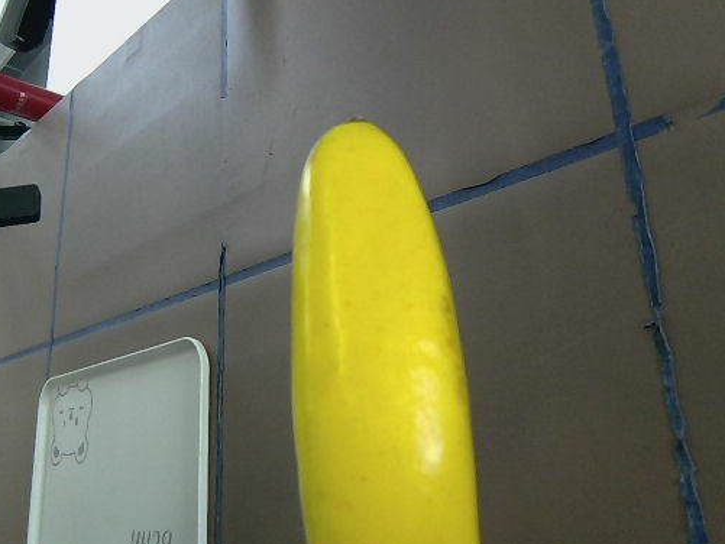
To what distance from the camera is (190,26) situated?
2.606 feet

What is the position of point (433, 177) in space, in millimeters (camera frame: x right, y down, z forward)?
(52, -70, 494)

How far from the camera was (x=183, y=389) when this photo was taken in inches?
26.36

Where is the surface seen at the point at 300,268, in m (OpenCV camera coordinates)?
(-0.013, -0.001, 0.143)

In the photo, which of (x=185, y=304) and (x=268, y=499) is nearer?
(x=268, y=499)

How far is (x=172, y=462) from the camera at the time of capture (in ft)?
2.17

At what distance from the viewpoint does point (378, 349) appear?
127 millimetres

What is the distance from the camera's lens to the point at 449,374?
0.13 m

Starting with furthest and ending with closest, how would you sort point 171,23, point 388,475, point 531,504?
point 171,23
point 531,504
point 388,475

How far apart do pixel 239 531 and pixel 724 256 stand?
1.427ft

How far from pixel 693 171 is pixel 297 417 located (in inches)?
12.40

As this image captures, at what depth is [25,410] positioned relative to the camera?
94.3 cm

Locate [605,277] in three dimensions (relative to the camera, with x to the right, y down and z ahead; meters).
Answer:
(0.140, 0.003, 0.393)

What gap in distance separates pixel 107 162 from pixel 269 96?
1.147 ft

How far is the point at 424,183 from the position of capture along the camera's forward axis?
0.50 m

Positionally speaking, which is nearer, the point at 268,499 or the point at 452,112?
the point at 452,112

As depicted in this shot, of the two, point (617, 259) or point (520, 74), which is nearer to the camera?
point (617, 259)

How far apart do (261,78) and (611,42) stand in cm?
36.6

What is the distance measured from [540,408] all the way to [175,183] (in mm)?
507

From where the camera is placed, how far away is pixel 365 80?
56.3 centimetres

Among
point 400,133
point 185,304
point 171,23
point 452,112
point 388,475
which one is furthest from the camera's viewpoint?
point 171,23

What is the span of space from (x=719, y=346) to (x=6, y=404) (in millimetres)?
981

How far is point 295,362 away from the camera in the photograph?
13.7cm
